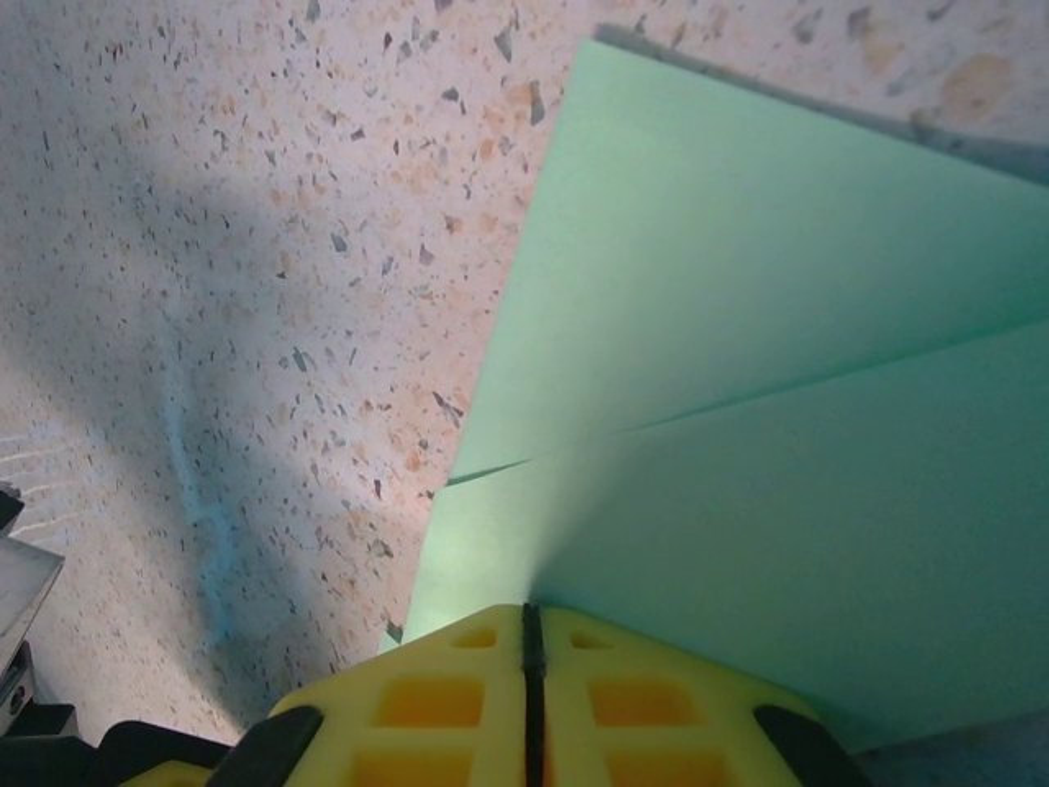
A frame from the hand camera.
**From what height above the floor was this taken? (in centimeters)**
6.4 centimetres

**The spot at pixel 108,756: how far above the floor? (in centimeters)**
3.7 centimetres

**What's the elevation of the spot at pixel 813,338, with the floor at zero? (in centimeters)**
0.0 centimetres

